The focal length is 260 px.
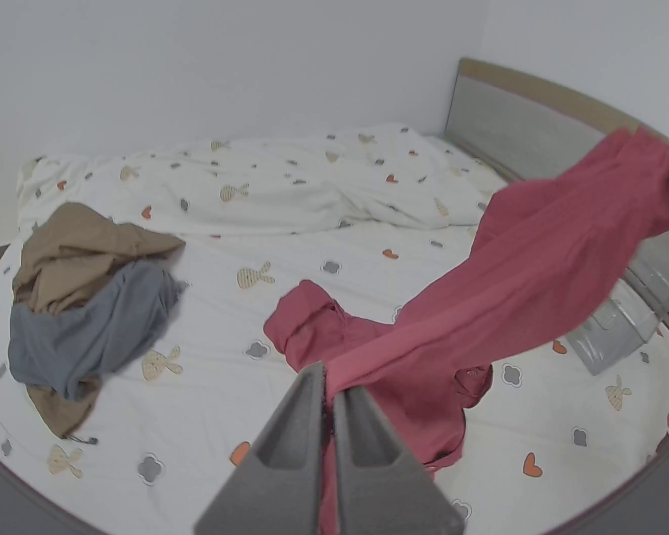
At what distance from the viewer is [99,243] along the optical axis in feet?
1.295

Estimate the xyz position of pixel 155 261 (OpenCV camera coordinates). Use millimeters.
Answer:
(-436, -4, 565)

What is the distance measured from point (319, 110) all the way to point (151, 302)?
0.955 metres

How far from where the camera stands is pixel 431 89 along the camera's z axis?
1.048m

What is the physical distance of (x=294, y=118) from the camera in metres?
0.967

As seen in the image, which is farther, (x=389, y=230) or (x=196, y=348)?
(x=389, y=230)

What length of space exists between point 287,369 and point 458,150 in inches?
48.25

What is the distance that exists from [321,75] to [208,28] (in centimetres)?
46.7

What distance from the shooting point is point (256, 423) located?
0.362m

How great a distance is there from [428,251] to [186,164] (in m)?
0.781

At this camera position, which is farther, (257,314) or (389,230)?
(389,230)

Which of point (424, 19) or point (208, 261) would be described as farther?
point (424, 19)

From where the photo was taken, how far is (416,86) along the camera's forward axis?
1.017m

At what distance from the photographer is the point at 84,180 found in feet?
2.079

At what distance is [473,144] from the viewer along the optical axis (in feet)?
3.556

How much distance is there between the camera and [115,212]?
0.644m

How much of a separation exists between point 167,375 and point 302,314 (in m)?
0.262

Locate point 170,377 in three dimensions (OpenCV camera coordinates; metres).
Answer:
(-0.276, 0.195, 0.390)

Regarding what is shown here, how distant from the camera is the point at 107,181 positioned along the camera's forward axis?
2.163 feet

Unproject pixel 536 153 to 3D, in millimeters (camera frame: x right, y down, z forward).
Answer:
(776, -405, 792)

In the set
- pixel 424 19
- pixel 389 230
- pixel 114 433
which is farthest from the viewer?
pixel 424 19

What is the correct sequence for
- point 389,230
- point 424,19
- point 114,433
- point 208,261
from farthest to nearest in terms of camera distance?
1. point 424,19
2. point 389,230
3. point 208,261
4. point 114,433

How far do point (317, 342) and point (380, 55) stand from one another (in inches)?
43.90
